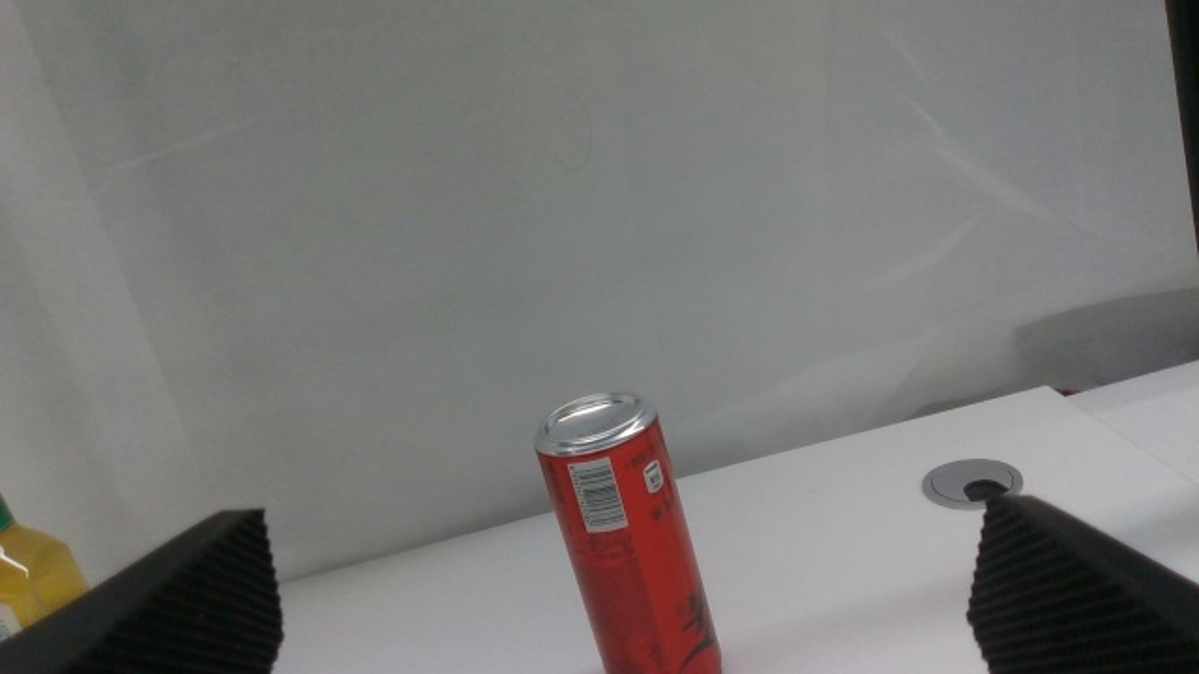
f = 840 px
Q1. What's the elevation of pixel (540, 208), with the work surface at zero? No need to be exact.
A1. 8 in

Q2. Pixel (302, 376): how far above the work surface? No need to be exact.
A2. 6 in

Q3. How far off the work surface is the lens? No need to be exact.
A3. 11 in

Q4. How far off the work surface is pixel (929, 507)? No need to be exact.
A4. 0 in

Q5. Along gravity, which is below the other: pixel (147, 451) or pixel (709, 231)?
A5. pixel (147, 451)

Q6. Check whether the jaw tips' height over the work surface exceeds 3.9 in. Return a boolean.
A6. true

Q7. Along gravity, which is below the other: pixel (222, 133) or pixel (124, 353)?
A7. pixel (124, 353)

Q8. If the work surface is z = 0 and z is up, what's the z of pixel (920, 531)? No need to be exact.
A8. 0 in

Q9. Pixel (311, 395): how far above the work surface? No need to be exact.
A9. 5 in

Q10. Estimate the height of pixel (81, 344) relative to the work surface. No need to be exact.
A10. 8 in

